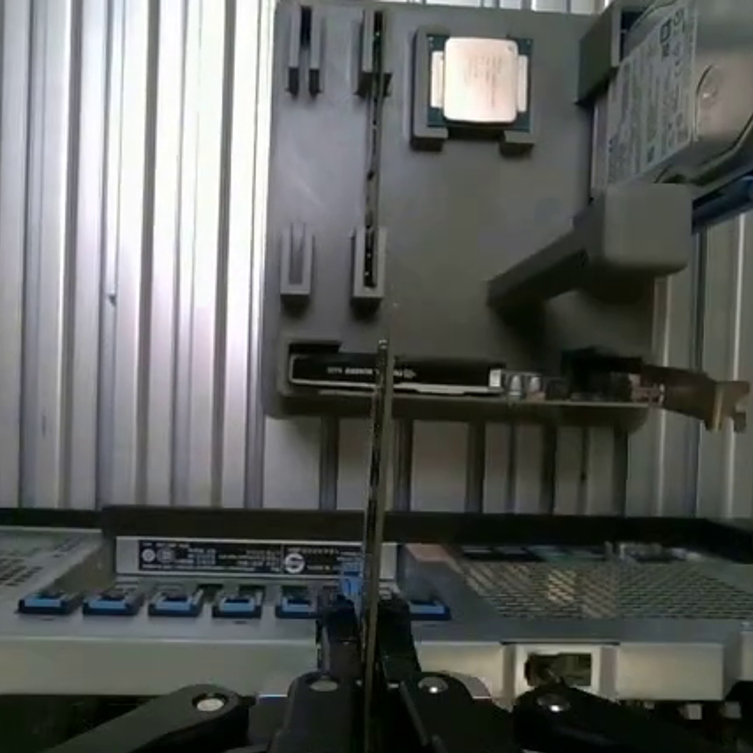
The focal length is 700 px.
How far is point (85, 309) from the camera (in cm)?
36.7
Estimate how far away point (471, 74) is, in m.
0.343
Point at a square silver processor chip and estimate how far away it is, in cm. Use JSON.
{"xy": [478, 74], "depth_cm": 34.3}
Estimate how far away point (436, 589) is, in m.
0.265
